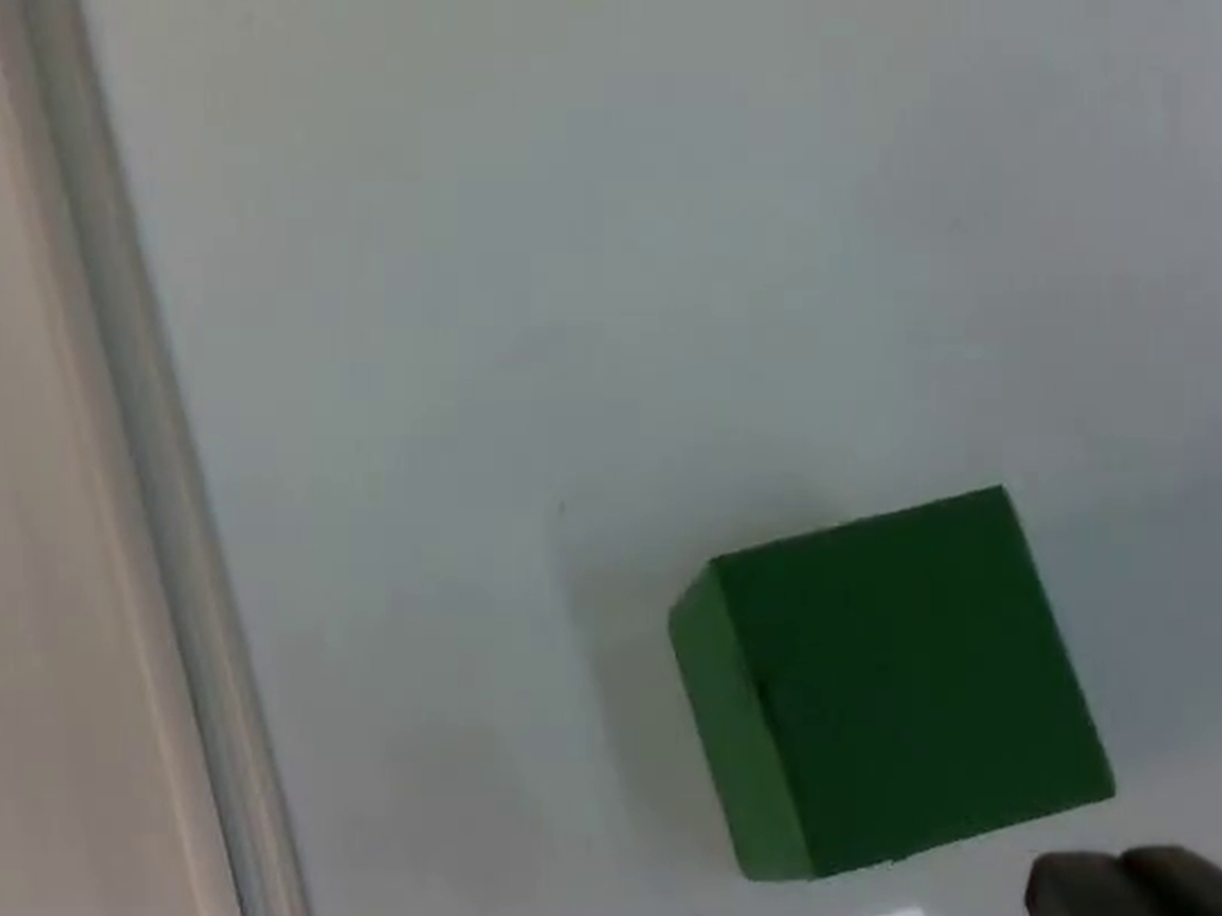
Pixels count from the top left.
Prompt: Tell me if the green cube at (889, 676) would slide into a 4 cm opening without touching the sides.
Response: No

Prompt: Camera distance of the green cube at (889, 676)? (Unit: centimeters) Number only.
Response: 21.0

